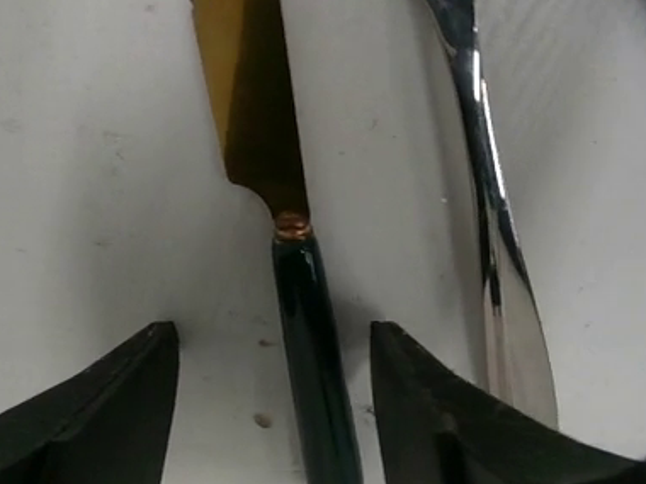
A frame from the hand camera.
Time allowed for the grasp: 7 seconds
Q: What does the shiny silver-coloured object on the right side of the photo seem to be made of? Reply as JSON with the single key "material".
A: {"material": "metal"}
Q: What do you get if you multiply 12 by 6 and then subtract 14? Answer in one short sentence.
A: The result is 58.
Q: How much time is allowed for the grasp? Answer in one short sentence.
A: The grasp is allowed 7 seconds.
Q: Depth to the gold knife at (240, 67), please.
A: 11.7 centimeters
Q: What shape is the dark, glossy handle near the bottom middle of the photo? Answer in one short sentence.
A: The handle is long, slim and rod-like.
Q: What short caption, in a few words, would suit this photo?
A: Cutlery on a pale surface
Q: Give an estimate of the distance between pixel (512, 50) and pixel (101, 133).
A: 7.6 centimeters
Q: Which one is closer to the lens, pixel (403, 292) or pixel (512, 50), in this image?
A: pixel (512, 50)
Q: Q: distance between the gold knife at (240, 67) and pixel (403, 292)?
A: 5.9 centimeters
